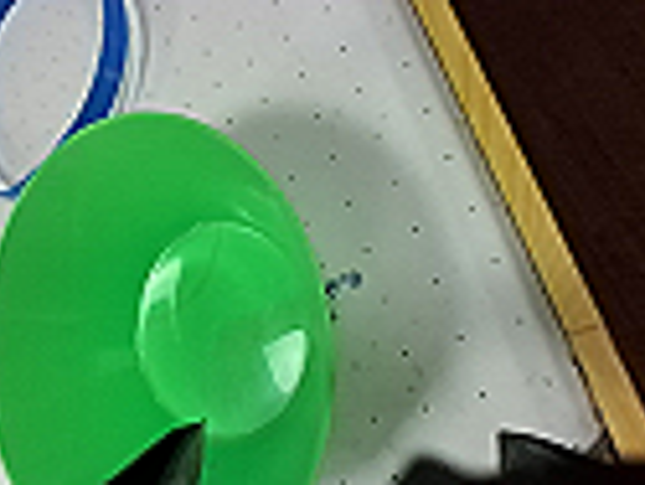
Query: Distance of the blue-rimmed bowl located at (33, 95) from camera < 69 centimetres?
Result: yes
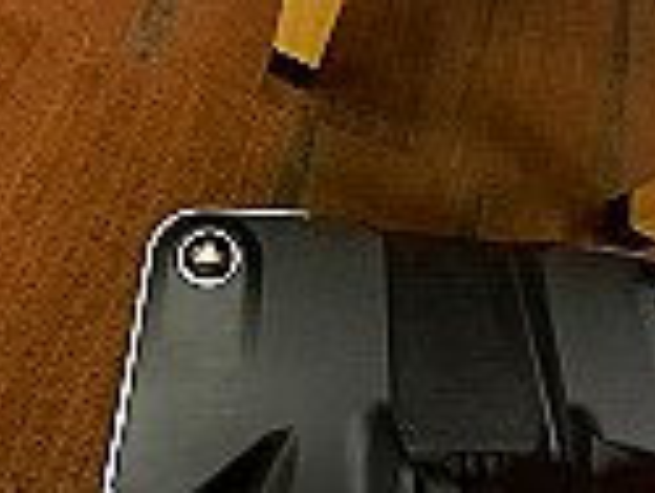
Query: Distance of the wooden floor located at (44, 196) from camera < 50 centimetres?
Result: no
